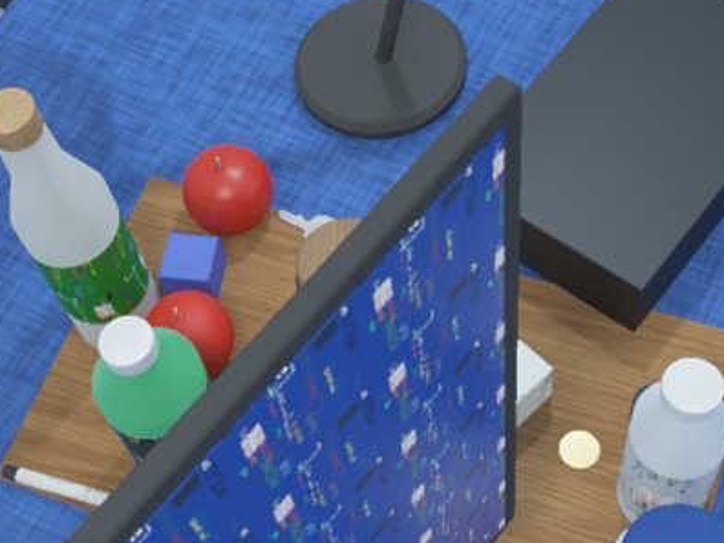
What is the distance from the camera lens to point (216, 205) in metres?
0.85

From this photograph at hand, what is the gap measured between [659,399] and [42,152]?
352 mm

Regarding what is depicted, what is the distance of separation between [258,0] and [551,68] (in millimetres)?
259

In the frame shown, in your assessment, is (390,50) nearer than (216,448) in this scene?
No

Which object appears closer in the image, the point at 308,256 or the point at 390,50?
the point at 308,256

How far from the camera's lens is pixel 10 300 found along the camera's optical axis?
2.928 ft

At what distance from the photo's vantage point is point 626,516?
2.540ft

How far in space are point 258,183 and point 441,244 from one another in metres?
0.52

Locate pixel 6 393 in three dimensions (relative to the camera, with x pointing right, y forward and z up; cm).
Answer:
(-23.8, 85.7, -8.2)

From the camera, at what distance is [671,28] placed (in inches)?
34.55

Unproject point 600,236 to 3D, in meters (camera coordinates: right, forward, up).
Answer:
(0.148, 0.804, 0.022)

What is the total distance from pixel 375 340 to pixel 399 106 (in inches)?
23.04

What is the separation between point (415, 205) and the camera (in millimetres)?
323

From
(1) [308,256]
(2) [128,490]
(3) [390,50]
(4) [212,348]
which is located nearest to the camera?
(2) [128,490]

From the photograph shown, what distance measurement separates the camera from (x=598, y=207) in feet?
2.67

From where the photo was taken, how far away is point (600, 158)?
83.2cm

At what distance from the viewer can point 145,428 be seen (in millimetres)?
717
